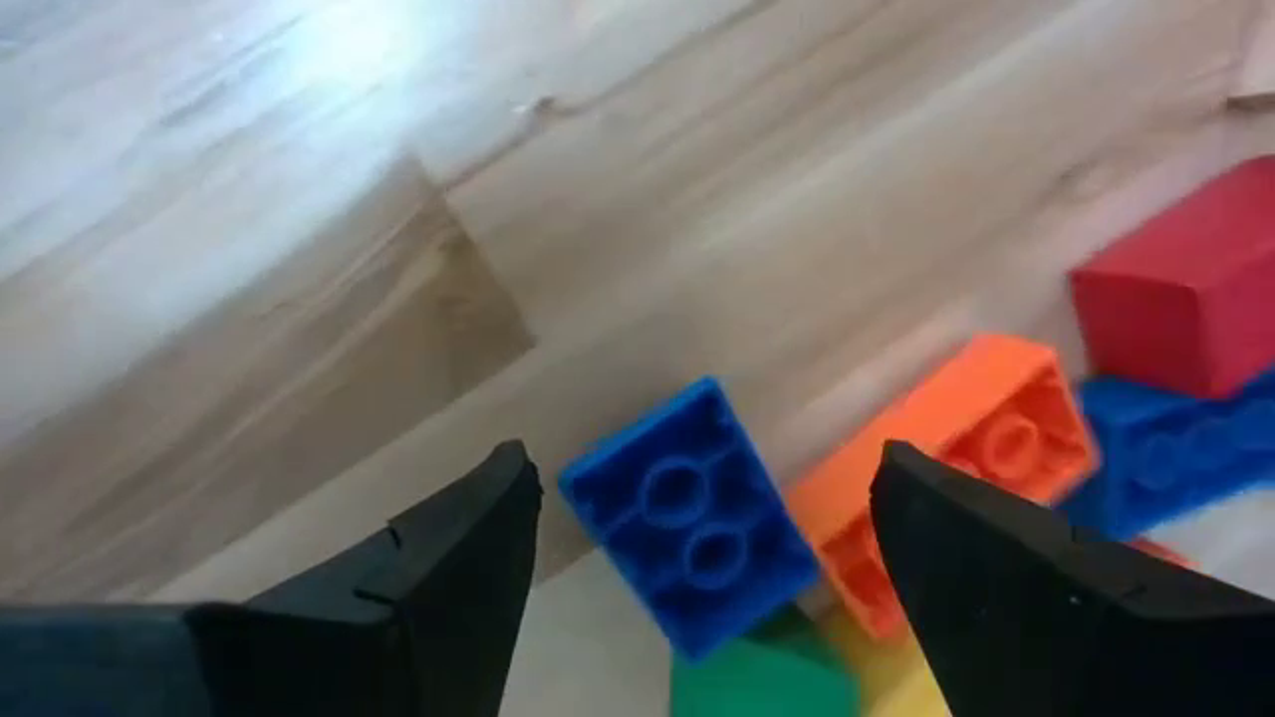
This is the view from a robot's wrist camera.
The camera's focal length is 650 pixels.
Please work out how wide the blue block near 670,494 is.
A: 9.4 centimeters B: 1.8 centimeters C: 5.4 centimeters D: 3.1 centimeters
D: 3.1 centimeters
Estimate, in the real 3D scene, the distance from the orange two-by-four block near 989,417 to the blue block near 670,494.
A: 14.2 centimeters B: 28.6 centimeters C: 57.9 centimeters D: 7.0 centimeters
D: 7.0 centimeters
